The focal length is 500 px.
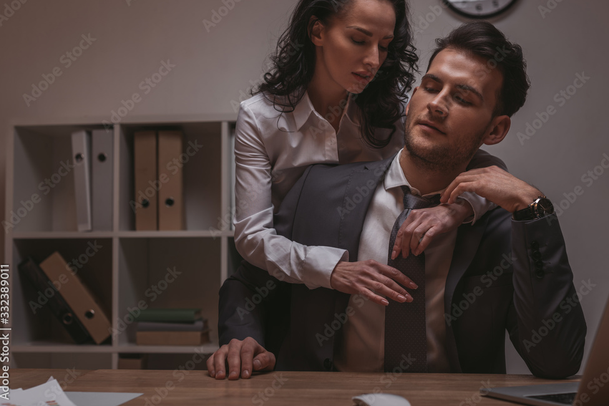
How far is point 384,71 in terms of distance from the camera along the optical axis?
1.76 meters

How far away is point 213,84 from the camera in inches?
95.8

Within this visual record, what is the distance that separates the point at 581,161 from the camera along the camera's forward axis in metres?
2.30

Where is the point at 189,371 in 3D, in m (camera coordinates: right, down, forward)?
(-0.25, 0.37, 1.10)

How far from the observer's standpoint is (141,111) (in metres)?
2.44

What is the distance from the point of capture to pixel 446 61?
1411mm

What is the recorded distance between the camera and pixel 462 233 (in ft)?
4.40

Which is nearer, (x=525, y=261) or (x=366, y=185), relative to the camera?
(x=525, y=261)

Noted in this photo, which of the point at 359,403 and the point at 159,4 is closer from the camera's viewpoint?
the point at 359,403

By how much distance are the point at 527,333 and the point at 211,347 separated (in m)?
1.33

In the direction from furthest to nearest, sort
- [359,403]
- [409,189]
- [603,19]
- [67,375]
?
[603,19]
[409,189]
[67,375]
[359,403]

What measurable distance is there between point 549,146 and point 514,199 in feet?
4.31

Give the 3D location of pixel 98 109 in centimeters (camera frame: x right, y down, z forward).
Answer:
(-103, -47, 248)

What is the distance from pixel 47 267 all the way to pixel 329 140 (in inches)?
55.2

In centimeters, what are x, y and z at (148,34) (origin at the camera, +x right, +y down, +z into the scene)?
(-77, -84, 247)

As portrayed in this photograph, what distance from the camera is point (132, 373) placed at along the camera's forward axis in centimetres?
105

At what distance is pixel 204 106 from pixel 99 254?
0.89m

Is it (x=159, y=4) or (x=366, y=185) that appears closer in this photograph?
(x=366, y=185)

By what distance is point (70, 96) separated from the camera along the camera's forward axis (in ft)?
8.19

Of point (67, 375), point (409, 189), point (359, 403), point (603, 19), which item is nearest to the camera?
point (359, 403)

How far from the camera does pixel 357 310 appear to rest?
1.34m

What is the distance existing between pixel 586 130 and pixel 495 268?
1384mm

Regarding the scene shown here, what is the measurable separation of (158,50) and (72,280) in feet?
3.83
